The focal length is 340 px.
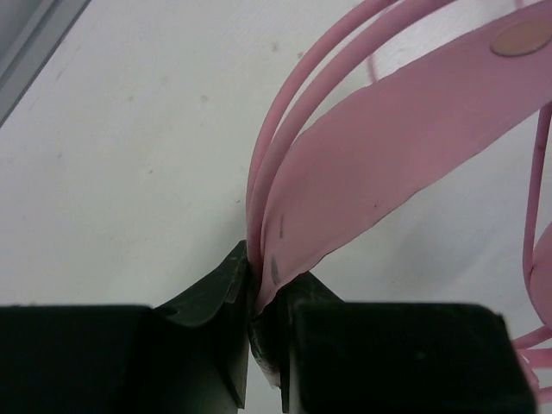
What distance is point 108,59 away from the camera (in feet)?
1.162

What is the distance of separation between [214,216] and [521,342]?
0.348 meters

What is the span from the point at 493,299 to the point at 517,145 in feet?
0.520

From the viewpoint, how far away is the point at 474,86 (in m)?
0.091

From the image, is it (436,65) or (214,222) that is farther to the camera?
(214,222)

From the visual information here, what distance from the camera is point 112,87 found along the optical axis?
1.173 ft

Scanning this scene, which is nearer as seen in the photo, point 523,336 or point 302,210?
point 302,210

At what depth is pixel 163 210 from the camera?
369mm

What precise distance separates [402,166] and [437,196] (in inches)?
10.88

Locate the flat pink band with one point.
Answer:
(388, 147)

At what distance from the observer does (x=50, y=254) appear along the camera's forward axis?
38.9 cm

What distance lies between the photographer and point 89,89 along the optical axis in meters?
0.360

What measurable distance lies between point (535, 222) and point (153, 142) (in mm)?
397

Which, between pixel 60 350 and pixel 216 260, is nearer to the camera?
pixel 60 350

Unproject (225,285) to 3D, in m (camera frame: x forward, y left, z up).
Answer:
(0.094, 0.015, -0.021)

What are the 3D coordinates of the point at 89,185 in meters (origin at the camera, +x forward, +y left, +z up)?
(0.374, 0.211, 0.029)

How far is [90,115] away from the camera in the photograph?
0.364 m

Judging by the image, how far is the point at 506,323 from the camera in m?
0.350
